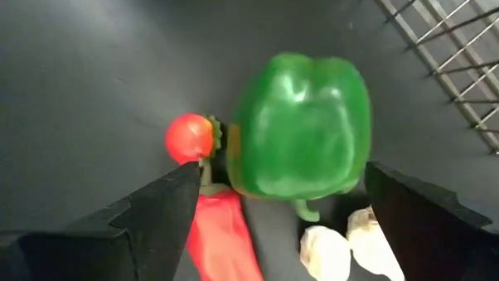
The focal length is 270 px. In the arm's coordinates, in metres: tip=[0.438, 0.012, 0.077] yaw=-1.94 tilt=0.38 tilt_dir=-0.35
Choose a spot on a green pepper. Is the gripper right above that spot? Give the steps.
Green pepper: at (299, 143)
Going straight down, the gripper lands at: (287, 172)
Error right in the image ~ 0.005 m
Error up in the image ~ 0.013 m
Image right, in the arm's axes = (cos(yaw), sin(yaw)) = (cos(-1.94), sin(-1.94)) = (-0.361, -0.933)
Image up, in the arm's axes = (-sin(yaw), cos(yaw)) = (0.933, -0.361)
Move = error right * image right + error up * image up = 0.005 * (-0.361, -0.933) + 0.013 * (0.933, -0.361) = (0.010, -0.009) m
Goal = tip + move = (0.438, 0.012) + (0.010, -0.009) = (0.448, 0.003) m
Length of the move = sqrt(0.010**2 + (-0.009)**2) = 0.013 m
Lined up (within 0.02 m)? 0.013 < 0.02, so yes
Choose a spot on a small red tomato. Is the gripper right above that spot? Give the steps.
Small red tomato: at (191, 130)
Going straight down, the gripper lands at: (287, 172)
Error right in the image ~ -0.054 m
Error up in the image ~ 0.019 m
Image right, in the arm's axes = (cos(yaw), sin(yaw)) = (cos(-1.94), sin(-1.94)) = (-0.361, -0.933)
Image up, in the arm's axes = (-sin(yaw), cos(yaw)) = (0.933, -0.361)
Move = error right * image right + error up * image up = -0.054 * (-0.361, -0.933) + 0.019 * (0.933, -0.361) = (0.037, 0.044) m
Goal = tip + move = (0.438, 0.012) + (0.037, 0.044) = (0.475, 0.056) m
Length of the move = sqrt(0.037**2 + 0.044**2) = 0.057 m
Lined up (within 0.02 m)? 0.057 >= 0.02, so no
